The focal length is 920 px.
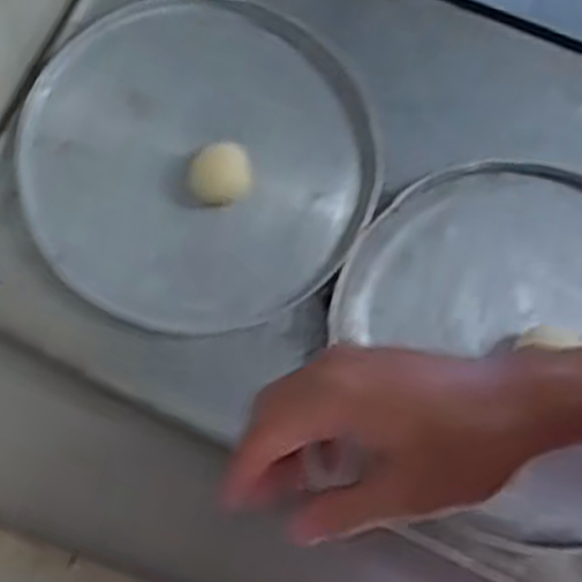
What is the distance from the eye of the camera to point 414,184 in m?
0.596

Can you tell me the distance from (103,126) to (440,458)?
31.1 cm

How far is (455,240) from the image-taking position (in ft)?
1.934

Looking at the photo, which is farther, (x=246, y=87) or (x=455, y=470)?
(x=246, y=87)

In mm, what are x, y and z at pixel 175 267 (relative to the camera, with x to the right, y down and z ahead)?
(-72, -15, 573)

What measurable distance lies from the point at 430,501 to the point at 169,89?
0.321 m

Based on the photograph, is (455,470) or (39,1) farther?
(39,1)

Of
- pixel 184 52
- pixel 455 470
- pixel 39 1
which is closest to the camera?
pixel 455 470

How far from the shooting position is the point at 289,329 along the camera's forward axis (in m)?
0.567

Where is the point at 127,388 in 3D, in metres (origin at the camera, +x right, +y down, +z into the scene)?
(-0.098, 0.058, 0.557)

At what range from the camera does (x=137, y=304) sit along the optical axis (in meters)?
0.561

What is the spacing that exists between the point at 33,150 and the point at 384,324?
0.806ft

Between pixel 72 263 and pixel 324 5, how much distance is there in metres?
0.244

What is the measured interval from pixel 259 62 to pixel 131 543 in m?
0.311

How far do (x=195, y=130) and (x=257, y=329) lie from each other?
13.7cm

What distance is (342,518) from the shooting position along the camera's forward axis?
16.14 inches

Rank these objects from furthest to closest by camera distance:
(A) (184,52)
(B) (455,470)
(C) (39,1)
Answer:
1. (A) (184,52)
2. (C) (39,1)
3. (B) (455,470)

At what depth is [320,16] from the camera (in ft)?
2.008

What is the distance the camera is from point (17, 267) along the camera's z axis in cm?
55.9

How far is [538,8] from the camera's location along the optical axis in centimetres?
173.2

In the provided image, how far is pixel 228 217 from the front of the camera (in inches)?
22.92

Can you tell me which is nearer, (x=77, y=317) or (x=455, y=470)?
(x=455, y=470)

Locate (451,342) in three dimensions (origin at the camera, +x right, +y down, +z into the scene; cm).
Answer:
(9.6, 3.0, 58.1)
